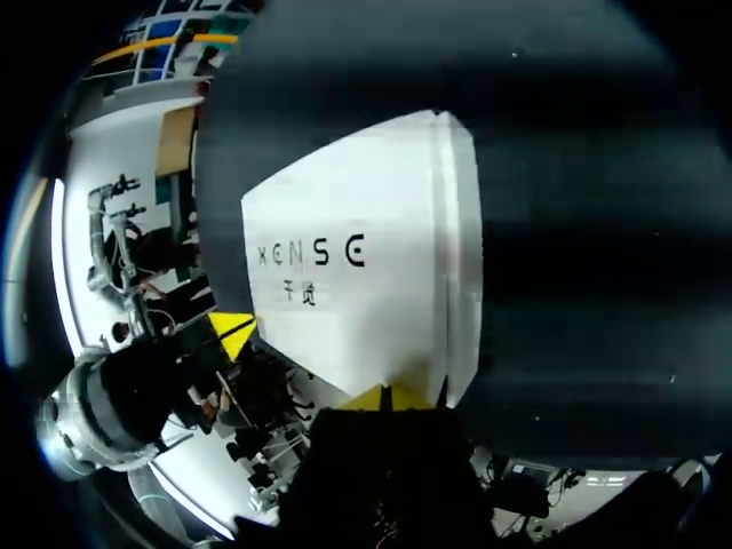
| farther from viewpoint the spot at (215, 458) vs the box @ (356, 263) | the spot at (215, 458) |
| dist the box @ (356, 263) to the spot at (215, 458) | 3901 mm |
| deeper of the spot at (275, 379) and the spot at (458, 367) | the spot at (275, 379) |
